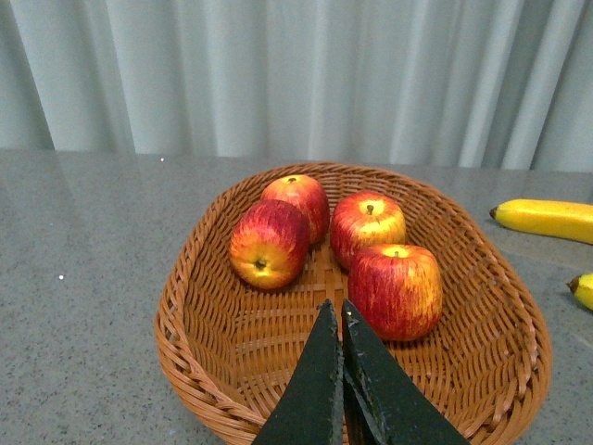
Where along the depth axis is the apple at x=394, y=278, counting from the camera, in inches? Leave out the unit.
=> 9.4
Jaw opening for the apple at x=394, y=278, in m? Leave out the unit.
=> 0.063
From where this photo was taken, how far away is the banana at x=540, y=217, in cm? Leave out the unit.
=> 42.2
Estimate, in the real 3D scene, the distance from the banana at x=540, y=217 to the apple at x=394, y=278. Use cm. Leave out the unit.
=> 28.8
